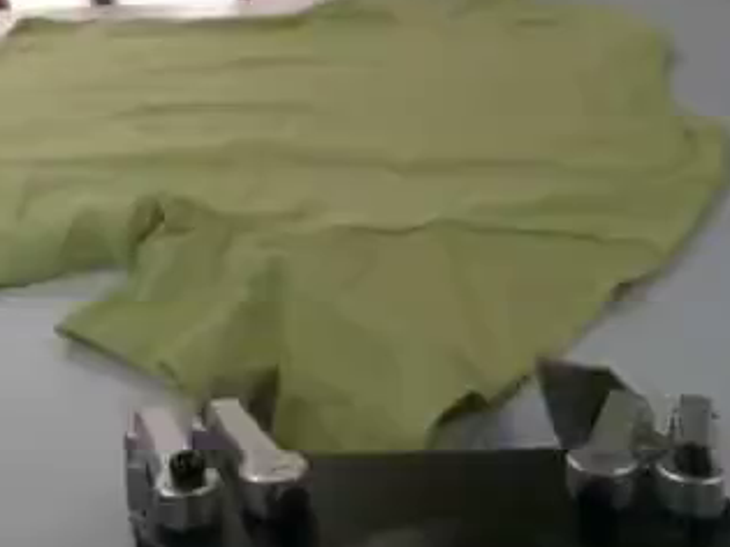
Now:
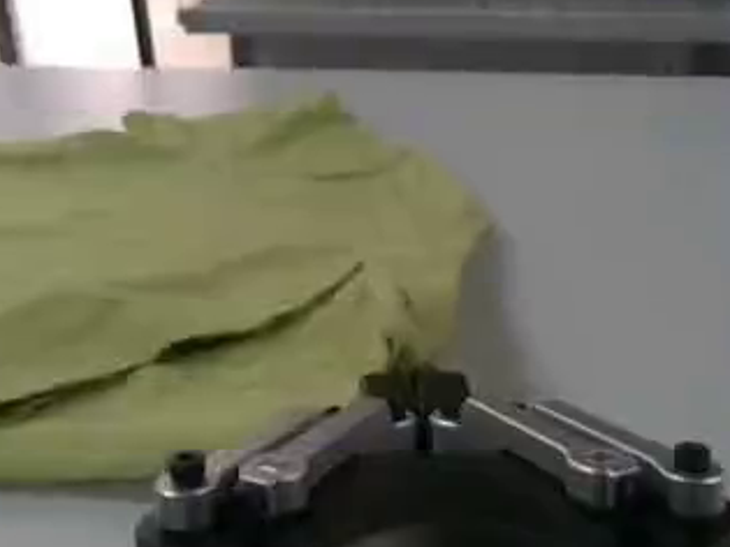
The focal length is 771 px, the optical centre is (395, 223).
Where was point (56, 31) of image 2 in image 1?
out of view
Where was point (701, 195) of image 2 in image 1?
out of view
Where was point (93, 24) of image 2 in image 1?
out of view
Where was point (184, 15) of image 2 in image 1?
out of view
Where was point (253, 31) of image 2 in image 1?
out of view
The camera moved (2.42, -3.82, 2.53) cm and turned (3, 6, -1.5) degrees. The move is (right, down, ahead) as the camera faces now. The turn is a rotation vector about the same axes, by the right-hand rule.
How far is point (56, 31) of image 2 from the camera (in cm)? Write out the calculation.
In image 1: out of view, so can't triangulate
Estimated depth ≈ 188.1 cm
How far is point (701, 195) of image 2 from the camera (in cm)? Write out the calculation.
In image 1: out of view, so can't triangulate
Estimated depth ≈ 43.1 cm
